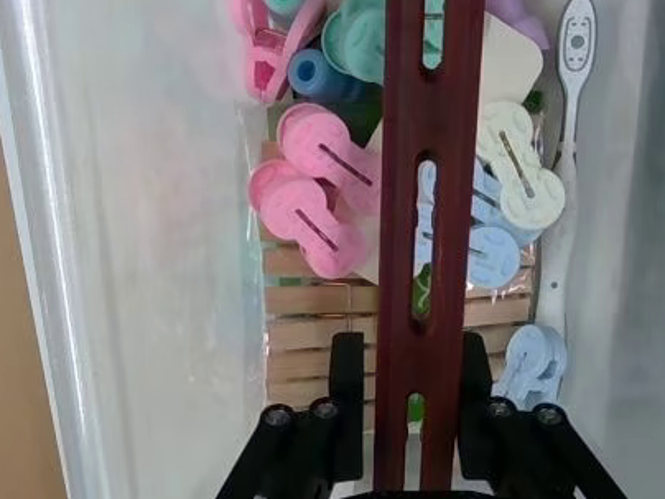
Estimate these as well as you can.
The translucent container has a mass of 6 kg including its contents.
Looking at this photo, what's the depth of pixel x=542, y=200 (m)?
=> 0.261 metres
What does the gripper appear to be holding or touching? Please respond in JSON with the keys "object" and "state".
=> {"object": "dark reddish-brown slotted bar", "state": "held between the two black fingers"}
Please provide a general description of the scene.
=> The photograph looks down into a pale, translucent container holding an assortment of small household items. Clips in several pastel colours lie around and on top of a group of light wooden pieces, with a slender white and grey item along the right side. Black gripper fingers and a dark reddish-brown slotted bar appear in the foreground.
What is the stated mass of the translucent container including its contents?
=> The stated mass of the container including its contents is 6 kg.
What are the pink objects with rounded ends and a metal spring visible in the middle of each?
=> They are pink plastic clothespins.
